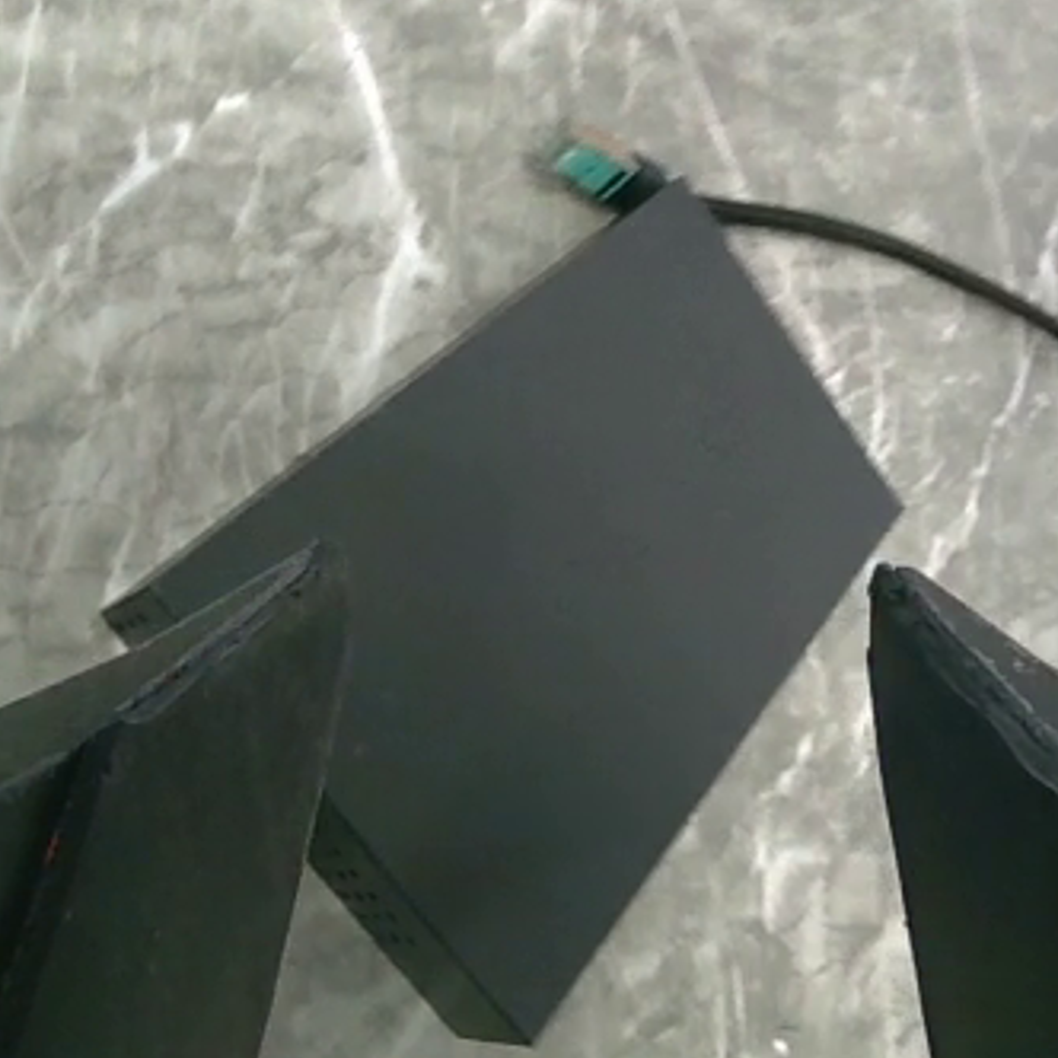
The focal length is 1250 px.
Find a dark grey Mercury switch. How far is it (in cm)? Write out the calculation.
Pixel: (607, 517)
Edge pixels: (392, 397), (699, 796)
Span in the image = sqrt((699 - 392)^2 + (796 - 397)^2) = 503 px
Physical span ≈ 9.7 cm
Depth = focal length * physical span / span in the image = 1250 * 9.7 / 503 = 24.1 cm
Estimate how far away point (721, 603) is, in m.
0.261
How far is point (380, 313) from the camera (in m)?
0.257
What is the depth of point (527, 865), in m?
0.215
